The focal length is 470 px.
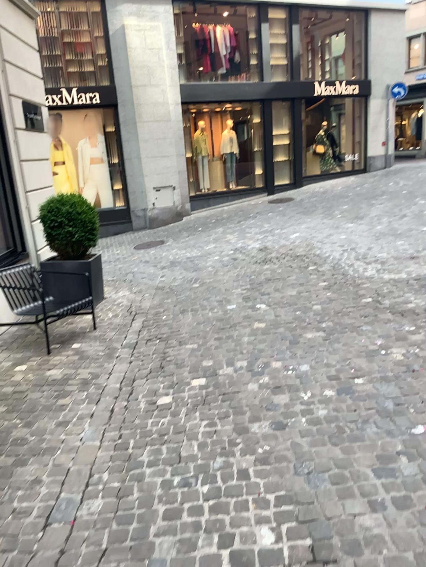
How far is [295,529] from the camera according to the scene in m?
1.96

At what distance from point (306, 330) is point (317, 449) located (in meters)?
1.82

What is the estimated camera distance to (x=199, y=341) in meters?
4.30

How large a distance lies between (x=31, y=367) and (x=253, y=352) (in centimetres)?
190

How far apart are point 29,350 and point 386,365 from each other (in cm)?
317

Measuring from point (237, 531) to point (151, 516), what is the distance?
419 millimetres

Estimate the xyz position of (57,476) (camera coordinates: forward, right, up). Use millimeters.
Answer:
(2547, -832, -1074)

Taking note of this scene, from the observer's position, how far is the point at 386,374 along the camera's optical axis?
10.4ft

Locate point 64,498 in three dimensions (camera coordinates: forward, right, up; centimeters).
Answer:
(236, -74, -111)

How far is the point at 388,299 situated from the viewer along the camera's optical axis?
15.4 ft

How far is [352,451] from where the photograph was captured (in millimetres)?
2412

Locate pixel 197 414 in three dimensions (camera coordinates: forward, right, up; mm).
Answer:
(3006, -93, -872)

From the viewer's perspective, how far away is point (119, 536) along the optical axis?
6.76ft

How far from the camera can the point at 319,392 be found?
307 centimetres

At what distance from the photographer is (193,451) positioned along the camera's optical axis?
261 cm

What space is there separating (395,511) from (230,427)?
3.46 ft

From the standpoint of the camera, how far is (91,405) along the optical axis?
332cm

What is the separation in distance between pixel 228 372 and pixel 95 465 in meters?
1.26
